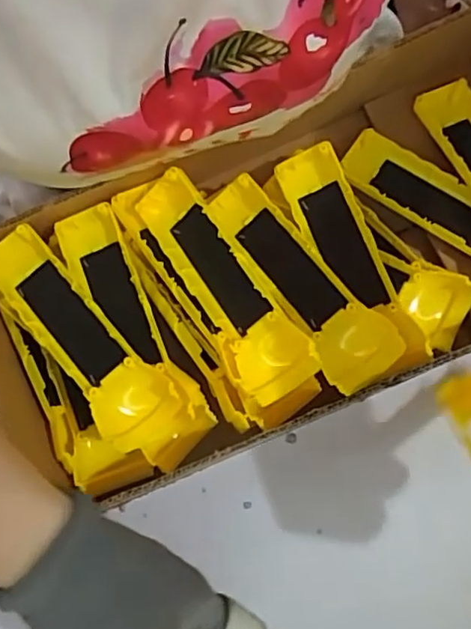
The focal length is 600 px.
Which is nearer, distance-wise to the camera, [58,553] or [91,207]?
[58,553]

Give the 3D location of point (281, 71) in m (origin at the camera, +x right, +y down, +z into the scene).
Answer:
(0.022, -0.116, 0.289)

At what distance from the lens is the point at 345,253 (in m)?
0.42

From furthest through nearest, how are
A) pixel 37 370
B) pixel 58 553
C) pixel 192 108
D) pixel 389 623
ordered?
1. pixel 37 370
2. pixel 389 623
3. pixel 192 108
4. pixel 58 553

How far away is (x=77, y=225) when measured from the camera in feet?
1.38

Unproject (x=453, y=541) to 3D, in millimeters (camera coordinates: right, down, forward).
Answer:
(139, 145, 380)

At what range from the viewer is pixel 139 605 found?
253 mm

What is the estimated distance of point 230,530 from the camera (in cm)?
38.1

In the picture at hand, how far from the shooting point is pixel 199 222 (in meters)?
0.40

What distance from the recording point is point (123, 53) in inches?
9.98

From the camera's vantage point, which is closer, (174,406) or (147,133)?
(147,133)

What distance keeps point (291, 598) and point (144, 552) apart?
14.8 centimetres

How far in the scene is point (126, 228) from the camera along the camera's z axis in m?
0.41

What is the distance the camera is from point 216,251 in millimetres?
389

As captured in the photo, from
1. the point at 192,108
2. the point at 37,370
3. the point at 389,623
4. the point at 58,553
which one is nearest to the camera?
the point at 58,553

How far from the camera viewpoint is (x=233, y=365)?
0.38m

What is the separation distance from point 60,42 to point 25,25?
0.045 feet

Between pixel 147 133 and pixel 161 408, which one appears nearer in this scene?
pixel 147 133

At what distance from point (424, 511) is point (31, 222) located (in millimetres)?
321

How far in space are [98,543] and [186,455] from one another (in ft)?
0.49

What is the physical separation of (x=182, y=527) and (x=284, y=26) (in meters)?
0.29

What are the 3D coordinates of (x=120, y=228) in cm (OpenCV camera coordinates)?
(-7.9, -5.9, 41.4)

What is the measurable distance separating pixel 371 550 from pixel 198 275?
0.696 ft
